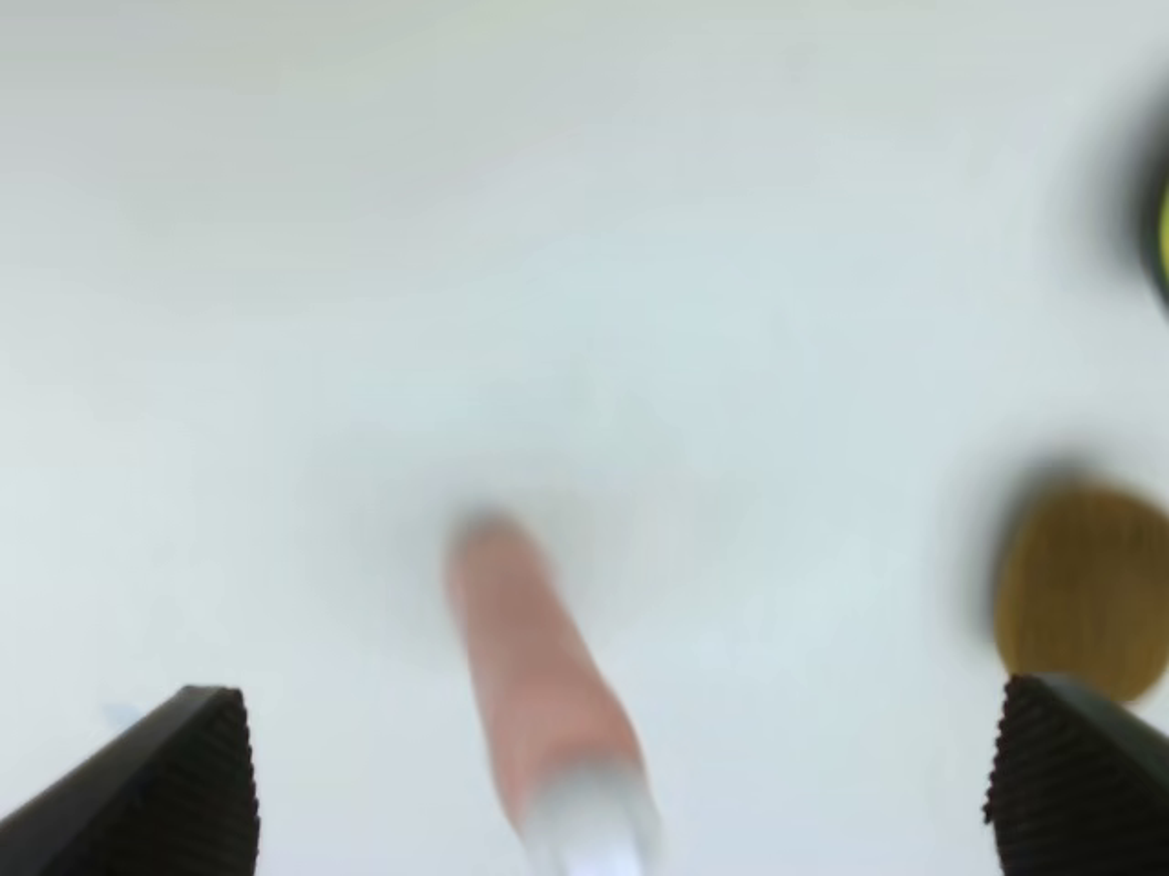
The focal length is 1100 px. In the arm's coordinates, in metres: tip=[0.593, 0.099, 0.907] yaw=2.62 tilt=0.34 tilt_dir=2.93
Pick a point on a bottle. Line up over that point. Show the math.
Bottle: at (574, 803)
Going straight down, the gripper lands at: (380, 370)
Gap right in the picture ≈ 0.014 m
Gap up in the picture ≈ -0.058 m
Picture right, in the arm's axes = (cos(yaw), sin(yaw)) = (cos(2.62), sin(2.62)) = (-0.867, 0.498)
Picture up, in the arm's axes = (-sin(yaw), cos(yaw)) = (-0.498, -0.867)
Move = gap right × picture right + gap up × picture up = 0.014 × (-0.867, 0.498) + (-0.058) × (-0.498, -0.867) = (0.017, 0.057) m
Goal = tip + move = (0.593, 0.099) + (0.017, 0.057) = (0.610, 0.156) m
Distance to move = √(0.017² + 0.057²) = 0.059 m
Lined up before the move (within 0.02 m)? 0.059 ≥ 0.02, so no
